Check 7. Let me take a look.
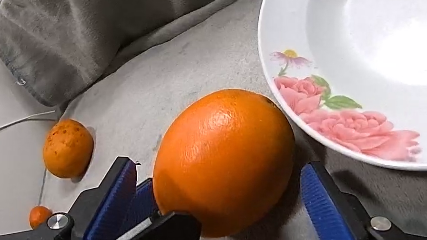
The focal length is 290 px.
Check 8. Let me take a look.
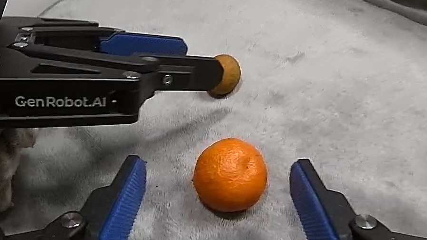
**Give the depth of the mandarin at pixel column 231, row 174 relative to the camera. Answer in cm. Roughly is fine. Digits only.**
13

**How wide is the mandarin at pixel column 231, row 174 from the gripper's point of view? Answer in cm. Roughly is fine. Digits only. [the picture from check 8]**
4

